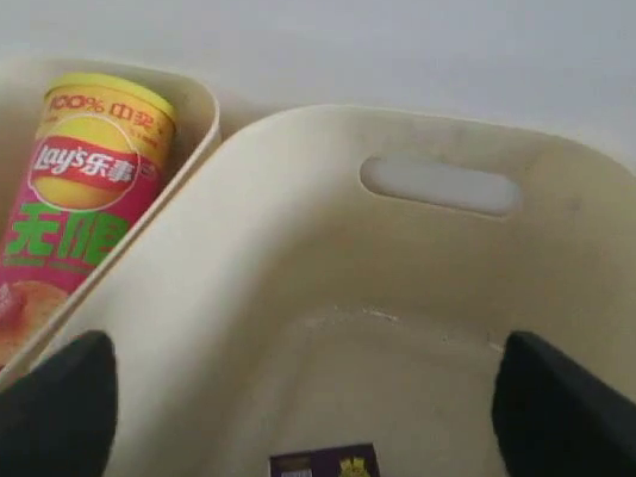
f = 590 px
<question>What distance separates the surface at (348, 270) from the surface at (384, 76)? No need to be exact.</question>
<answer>As the crow flies, the surface at (348, 270) to the surface at (384, 76) is 0.12 metres.</answer>
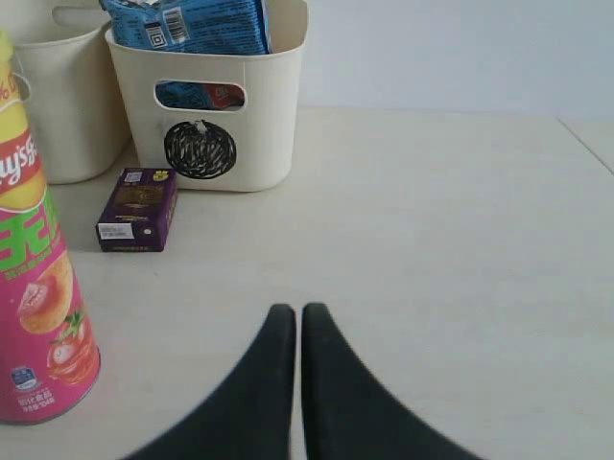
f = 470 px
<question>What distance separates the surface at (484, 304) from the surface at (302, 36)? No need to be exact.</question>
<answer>As the crow flies, the surface at (484, 304) to the surface at (302, 36) is 0.29 metres.</answer>
